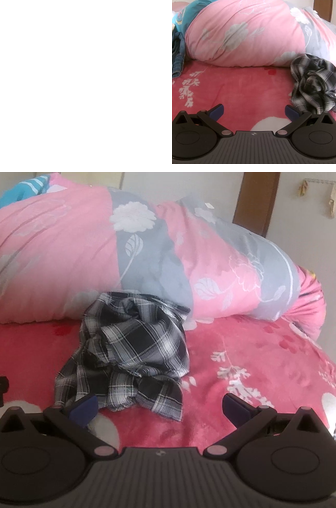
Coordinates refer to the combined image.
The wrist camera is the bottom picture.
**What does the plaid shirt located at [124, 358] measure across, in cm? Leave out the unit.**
18.0

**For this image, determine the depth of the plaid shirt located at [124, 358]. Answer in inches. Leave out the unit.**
9.5

